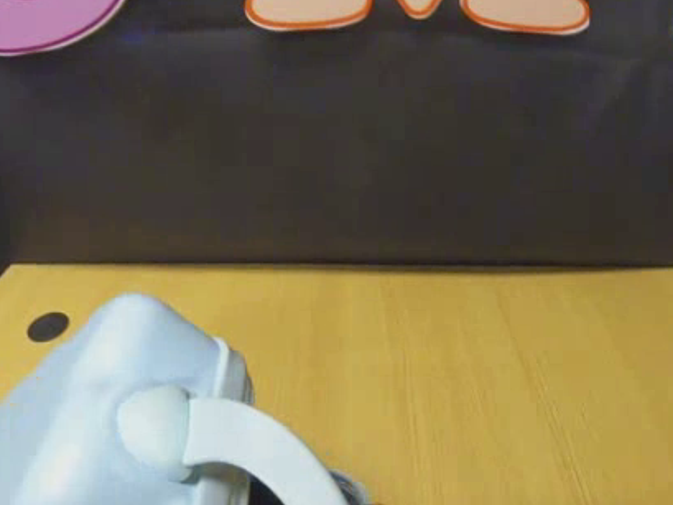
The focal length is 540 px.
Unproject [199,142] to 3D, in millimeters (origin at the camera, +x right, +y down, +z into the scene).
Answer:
(-146, -136, 544)

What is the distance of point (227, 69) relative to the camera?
488 millimetres

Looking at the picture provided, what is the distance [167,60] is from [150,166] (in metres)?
0.145

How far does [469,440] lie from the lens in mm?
423

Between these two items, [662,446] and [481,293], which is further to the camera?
[481,293]

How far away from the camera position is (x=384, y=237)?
24.92 inches

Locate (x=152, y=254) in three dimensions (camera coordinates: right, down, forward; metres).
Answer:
(-0.238, -0.001, 0.651)

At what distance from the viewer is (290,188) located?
587 millimetres

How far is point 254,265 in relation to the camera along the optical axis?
66.6 cm

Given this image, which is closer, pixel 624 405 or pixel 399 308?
pixel 624 405

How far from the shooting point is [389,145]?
55.1 cm

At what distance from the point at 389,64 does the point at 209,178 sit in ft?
0.790

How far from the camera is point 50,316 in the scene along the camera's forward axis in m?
0.574

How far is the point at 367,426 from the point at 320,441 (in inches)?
1.80

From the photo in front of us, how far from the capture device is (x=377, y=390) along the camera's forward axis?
481mm

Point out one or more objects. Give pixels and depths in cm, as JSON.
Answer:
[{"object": "yellow wood-grain table", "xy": [552, 415], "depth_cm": 44.2}]

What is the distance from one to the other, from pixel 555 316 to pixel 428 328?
0.155m
